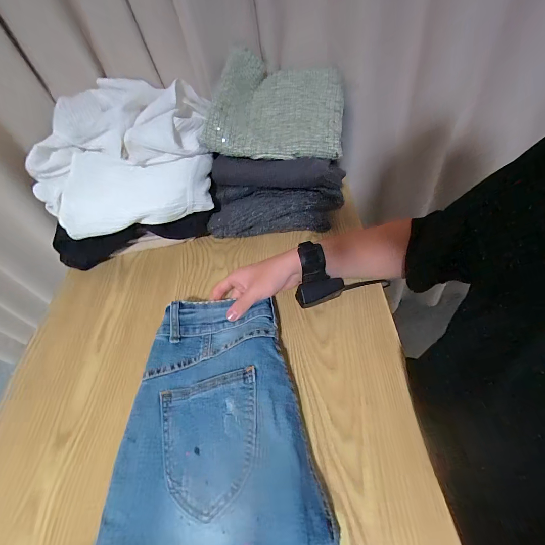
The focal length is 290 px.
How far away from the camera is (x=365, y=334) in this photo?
0.426 meters

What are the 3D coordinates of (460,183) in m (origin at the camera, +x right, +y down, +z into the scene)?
(0.436, -0.207, 0.671)

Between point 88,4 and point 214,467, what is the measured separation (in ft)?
2.192

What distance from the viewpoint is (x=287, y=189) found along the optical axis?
52.1 centimetres

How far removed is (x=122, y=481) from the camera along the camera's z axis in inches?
12.86

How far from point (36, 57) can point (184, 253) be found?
0.409 m

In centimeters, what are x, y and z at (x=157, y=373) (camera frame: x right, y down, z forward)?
(-15.4, 13.5, 38.9)

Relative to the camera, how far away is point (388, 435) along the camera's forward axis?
345 mm

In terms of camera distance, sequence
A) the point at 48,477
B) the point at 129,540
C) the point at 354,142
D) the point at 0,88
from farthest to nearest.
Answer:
the point at 354,142 > the point at 0,88 > the point at 48,477 > the point at 129,540

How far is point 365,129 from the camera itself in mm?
663

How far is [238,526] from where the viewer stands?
288 mm

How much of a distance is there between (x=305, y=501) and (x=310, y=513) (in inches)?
0.39

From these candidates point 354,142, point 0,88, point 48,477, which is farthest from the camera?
point 354,142

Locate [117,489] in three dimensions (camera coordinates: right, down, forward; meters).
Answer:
(-0.172, 0.241, 0.322)

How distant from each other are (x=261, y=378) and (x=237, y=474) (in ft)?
0.327

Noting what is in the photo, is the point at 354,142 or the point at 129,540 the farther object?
the point at 354,142

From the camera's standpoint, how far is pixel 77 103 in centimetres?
47.3

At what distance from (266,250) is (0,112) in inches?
20.07

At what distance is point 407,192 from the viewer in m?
0.715

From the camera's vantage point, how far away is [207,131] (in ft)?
1.630

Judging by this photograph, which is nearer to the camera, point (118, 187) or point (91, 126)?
point (91, 126)

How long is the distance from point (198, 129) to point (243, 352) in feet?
1.249

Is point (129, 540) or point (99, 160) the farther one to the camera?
point (99, 160)
